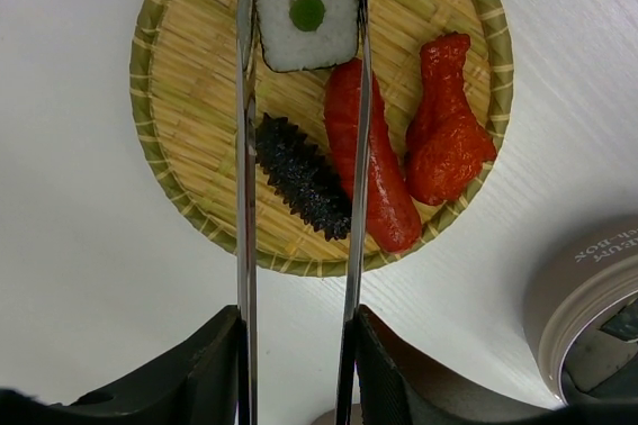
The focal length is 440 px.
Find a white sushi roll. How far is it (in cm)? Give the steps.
Location: (308, 28)
Endpoints: (260, 30), (357, 30)
Size in the image = 357 - 260 = 97 px
Actual size: about 4.0 cm
Distance = focal length * actual size / size in the image = 440 * 4.0 / 97 = 18.1 cm
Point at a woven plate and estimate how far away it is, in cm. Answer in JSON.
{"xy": [191, 91], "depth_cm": 21.7}
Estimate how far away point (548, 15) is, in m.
0.19
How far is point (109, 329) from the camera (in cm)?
32.1
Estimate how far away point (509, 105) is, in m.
0.19
